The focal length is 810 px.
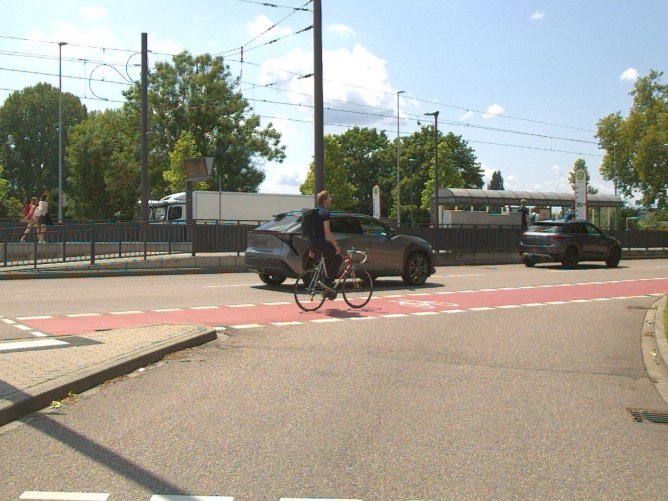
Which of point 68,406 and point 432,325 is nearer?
point 68,406

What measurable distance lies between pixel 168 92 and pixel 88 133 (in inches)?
477

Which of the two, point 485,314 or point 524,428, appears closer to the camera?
point 524,428

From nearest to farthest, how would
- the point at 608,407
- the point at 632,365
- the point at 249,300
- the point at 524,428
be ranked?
1. the point at 524,428
2. the point at 608,407
3. the point at 632,365
4. the point at 249,300

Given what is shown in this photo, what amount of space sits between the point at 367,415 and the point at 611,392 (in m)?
2.51

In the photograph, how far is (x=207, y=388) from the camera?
7441 mm

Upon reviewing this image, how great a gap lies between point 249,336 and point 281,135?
6424 centimetres

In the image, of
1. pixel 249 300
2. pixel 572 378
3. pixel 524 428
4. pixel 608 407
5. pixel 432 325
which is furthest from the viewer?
pixel 249 300

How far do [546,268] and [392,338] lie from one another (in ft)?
56.1

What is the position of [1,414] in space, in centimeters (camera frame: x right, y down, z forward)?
(-243, 114, 588)

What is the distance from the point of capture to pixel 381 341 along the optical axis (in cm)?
1048

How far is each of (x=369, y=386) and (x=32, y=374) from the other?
313 centimetres

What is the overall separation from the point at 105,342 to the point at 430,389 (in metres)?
3.92

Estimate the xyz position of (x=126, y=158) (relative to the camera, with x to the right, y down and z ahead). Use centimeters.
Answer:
(-1771, -747, 6828)

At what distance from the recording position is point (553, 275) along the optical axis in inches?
899

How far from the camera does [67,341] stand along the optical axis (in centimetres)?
967

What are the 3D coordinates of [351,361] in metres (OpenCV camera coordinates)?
(0.19, 1.17, 9.03)

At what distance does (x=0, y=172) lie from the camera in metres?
47.5

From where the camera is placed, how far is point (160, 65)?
230 feet

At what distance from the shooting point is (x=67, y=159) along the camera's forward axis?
77134mm

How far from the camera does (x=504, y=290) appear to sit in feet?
58.3

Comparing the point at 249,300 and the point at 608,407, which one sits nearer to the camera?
the point at 608,407

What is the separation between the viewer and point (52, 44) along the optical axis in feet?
24.7
